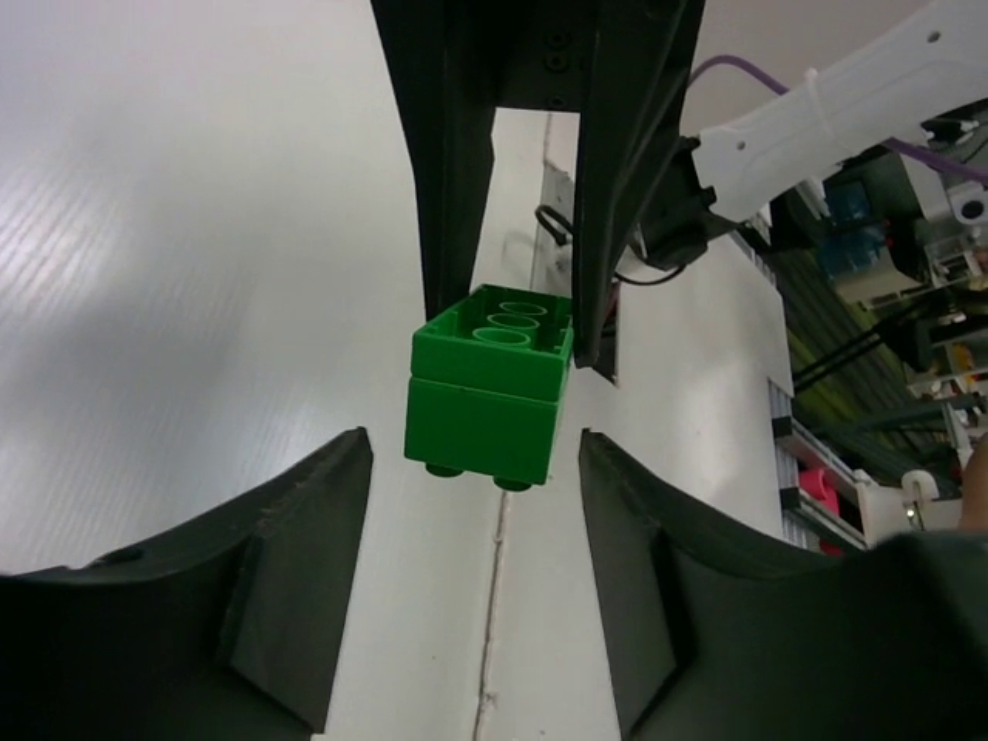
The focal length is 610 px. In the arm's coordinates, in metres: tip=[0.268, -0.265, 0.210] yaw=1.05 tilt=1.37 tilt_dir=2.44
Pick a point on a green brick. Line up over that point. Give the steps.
Green brick: pixel (485, 389)
Spot straight below the gripper: (472, 446)
Gap right in the image ≈ -0.016 m (measured in the arm's xy plane; from this camera angle, the point appears right of the landing spot)
Gap up in the image ≈ 0.004 m
Image right, in the arm's axes = (cos(yaw), sin(yaw)) = (cos(1.05), sin(1.05)) = (0.498, 0.867)
Image up, in the arm's axes = (-sin(yaw), cos(yaw)) = (-0.867, 0.498)
Move = gap right × image right + gap up × image up = -0.016 × (0.498, 0.867) + 0.004 × (-0.867, 0.498) = (-0.011, -0.012) m
New position = tip + move = (0.268, -0.265) + (-0.011, -0.012) = (0.257, -0.277) m
Length of the move = √((-0.011)² + (-0.012)²) = 0.016 m
Already lined up (within 0.02 m)? 0.016 < 0.02, so yes
